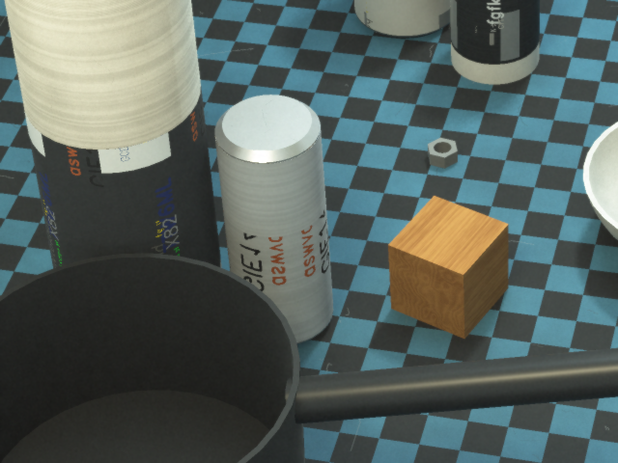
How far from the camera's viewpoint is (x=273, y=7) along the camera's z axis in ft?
4.652

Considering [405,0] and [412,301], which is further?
[405,0]

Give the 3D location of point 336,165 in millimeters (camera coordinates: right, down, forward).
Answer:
(16, -38, 1296)

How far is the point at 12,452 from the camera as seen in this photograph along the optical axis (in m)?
1.134

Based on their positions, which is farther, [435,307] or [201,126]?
[435,307]

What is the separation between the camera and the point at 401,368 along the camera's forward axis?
1.023 meters

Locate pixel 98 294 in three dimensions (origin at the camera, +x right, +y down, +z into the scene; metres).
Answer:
(-0.106, 0.032, 1.117)

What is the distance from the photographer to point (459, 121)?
1.320 meters

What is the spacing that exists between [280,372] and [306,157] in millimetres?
108

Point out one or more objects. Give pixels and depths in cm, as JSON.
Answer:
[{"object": "can", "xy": [277, 206], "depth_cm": 111.7}, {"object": "cube", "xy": [449, 266], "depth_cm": 115.7}]

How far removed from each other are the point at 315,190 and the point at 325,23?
11.72 inches

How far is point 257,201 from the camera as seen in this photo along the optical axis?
111.5cm

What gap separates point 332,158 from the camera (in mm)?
1301

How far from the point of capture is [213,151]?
131.2 cm

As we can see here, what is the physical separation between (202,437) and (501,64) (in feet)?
1.093

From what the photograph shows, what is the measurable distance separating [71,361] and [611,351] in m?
0.292

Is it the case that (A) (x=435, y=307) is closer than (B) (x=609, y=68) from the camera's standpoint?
Yes

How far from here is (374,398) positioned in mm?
1018
